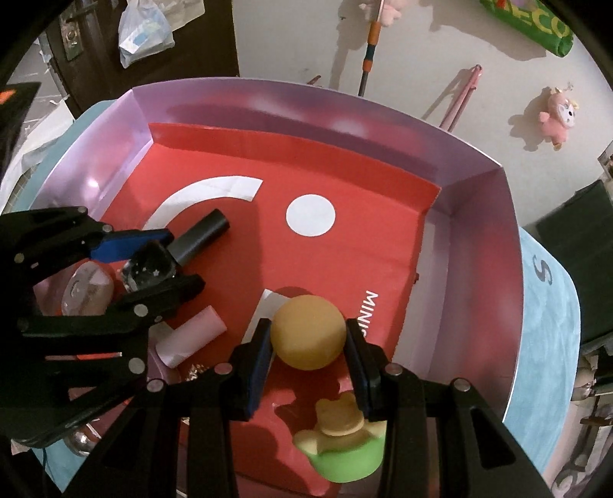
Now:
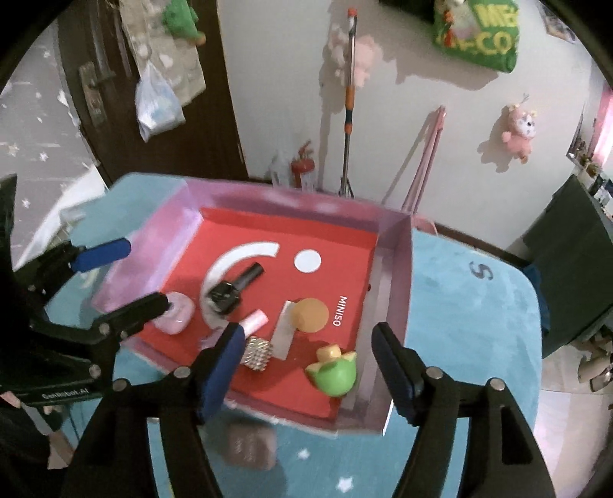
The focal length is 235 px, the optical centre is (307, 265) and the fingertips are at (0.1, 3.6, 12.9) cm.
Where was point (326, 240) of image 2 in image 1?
[345, 182]
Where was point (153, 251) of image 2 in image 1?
[73, 191]
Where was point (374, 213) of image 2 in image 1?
[430, 149]
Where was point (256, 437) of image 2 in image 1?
out of view
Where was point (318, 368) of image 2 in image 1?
[320, 447]
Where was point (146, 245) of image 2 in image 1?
[65, 181]
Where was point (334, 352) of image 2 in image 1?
[351, 415]
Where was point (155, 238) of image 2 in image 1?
[78, 169]
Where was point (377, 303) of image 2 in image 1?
[425, 307]
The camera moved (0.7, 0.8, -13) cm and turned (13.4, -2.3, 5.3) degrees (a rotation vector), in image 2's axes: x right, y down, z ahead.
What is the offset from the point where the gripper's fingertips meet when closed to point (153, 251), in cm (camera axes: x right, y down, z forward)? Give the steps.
Match in image 1: (73, 191)
Lens distortion: too large to triangulate
Depth ≈ 26.9 cm
Right of the camera ≈ -20.9 cm
Down from the camera ≈ -1.9 cm
Offset = (right, down, depth) − fingertips = (-20.9, -1.9, 26.9) − (0.1, 3.6, 12.9) = (-21.0, -5.5, 14.0) cm
Is that point where the fingertips would close? no
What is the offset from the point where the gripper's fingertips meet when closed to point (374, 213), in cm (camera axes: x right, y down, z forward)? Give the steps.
Match in image 1: (430, 149)
Lens distortion: too large to triangulate
Depth ≈ 25.6 cm
Right of the camera ≈ 7.7 cm
Down from the camera ≈ -5.9 cm
Offset = (right, down, depth) − fingertips = (7.7, -5.9, 25.6) − (0.1, 3.6, 12.9) = (7.6, -9.5, 12.7) cm
Is that point where the fingertips would close? no
